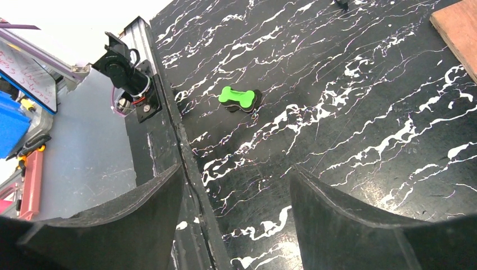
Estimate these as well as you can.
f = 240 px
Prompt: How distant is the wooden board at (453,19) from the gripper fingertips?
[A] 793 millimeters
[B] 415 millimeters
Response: B

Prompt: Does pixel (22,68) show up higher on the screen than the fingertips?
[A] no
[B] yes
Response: B

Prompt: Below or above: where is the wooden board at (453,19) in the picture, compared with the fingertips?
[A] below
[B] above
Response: B

